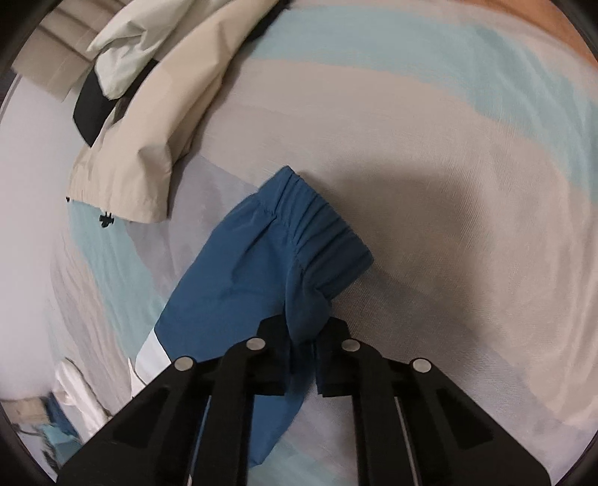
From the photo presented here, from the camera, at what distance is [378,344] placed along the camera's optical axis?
0.351 feet

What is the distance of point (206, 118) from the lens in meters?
0.203

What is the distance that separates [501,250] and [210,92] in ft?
0.969

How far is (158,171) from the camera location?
18.9 centimetres

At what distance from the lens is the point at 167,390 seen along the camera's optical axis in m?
0.051

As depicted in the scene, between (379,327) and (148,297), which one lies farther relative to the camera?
(148,297)

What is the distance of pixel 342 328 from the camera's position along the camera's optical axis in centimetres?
8.8

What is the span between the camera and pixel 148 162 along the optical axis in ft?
0.580

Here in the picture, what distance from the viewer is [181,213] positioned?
193 millimetres

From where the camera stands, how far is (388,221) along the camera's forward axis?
115 millimetres

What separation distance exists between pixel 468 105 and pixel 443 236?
9.5 centimetres

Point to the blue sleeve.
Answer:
(254,269)

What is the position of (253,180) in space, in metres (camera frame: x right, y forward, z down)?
(-0.037, 0.160, -0.047)

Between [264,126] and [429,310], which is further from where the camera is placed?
[264,126]

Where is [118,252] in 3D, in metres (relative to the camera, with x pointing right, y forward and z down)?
(-0.254, 0.241, 0.010)

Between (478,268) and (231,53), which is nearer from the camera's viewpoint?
(478,268)

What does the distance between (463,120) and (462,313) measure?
0.115 metres

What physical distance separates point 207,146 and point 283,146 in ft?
0.288
